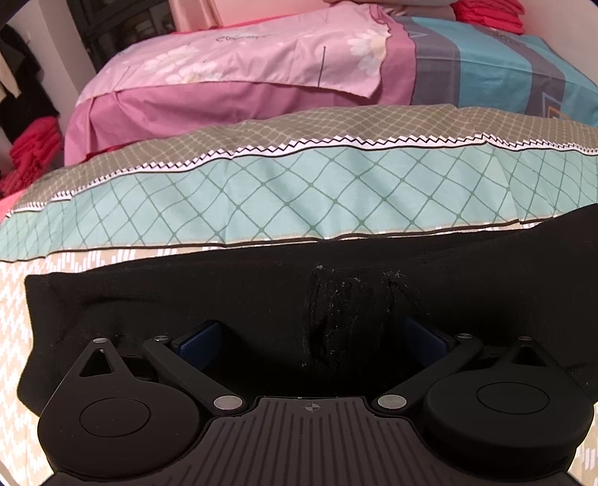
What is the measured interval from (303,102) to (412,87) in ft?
0.885

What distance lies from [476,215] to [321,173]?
11.9cm

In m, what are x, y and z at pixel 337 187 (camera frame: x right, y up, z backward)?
(0.020, 0.047, -0.197)

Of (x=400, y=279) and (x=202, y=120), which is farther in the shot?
(x=202, y=120)

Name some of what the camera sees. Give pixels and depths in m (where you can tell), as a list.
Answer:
- teal quilt (299, 194): 0.198 m
- beige patterned bedspread (14, 317)
- pink sheet (243, 64): 0.526 m
- black pants (224, 298): 0.143 m

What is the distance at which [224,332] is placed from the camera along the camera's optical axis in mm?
132

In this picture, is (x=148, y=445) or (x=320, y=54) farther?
(x=320, y=54)

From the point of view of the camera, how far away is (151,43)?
668 millimetres

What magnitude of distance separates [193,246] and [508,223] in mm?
231

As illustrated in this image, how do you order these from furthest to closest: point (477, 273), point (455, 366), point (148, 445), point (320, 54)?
point (320, 54), point (477, 273), point (455, 366), point (148, 445)

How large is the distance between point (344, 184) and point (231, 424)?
0.173 m

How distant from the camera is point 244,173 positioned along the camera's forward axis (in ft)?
0.695

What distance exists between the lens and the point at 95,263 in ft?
0.620

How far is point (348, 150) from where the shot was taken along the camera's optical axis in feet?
0.697

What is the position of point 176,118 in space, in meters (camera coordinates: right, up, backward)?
(-0.340, 0.343, -0.598)

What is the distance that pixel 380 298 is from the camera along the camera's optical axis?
0.132 metres

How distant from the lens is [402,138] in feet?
0.710

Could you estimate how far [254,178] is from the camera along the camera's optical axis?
208 mm
